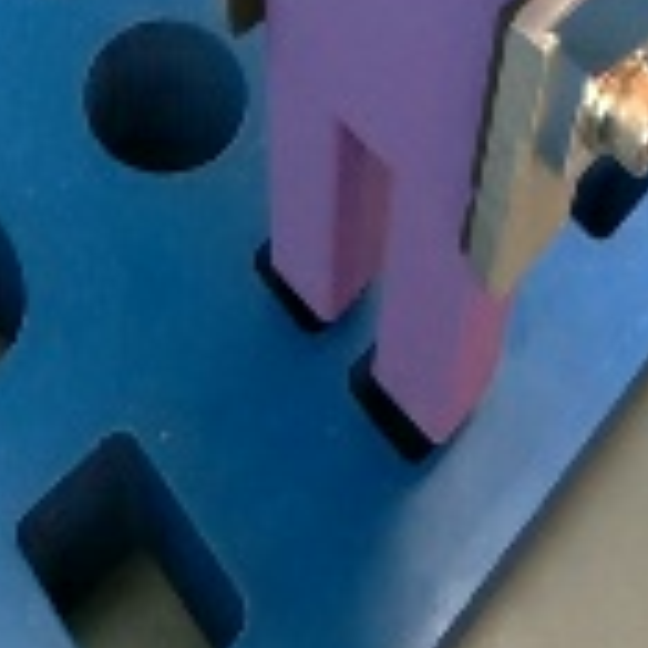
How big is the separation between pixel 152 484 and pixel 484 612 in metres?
0.09

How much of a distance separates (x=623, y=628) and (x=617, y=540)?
19mm

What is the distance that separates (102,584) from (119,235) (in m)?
0.07

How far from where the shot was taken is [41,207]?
0.21m

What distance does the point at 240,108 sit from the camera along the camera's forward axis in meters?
0.24

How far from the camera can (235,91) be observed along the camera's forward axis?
0.24 metres

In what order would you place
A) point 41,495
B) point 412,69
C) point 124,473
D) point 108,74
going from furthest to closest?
1. point 108,74
2. point 124,473
3. point 41,495
4. point 412,69

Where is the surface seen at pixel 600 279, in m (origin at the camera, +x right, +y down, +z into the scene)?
(0.070, -0.009, 0.218)

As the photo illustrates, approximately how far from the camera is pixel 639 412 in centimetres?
26.2

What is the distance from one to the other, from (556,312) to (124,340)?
103mm

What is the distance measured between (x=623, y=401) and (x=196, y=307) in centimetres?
10.4

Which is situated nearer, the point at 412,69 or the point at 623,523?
the point at 412,69

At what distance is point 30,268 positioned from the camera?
0.662 feet

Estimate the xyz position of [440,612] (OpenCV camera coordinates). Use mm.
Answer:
(24, 44, 178)

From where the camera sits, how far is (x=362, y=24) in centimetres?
14.8

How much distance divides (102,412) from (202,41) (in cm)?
9.3

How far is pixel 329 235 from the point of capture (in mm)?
180

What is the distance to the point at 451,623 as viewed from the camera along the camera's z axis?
0.18 m

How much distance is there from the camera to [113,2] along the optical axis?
24.1 centimetres

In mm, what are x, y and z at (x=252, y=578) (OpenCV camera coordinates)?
(-15, 39, 177)

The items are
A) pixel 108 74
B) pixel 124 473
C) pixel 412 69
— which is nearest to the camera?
pixel 412 69

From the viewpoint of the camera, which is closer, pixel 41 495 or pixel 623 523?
pixel 41 495

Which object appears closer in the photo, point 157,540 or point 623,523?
point 157,540
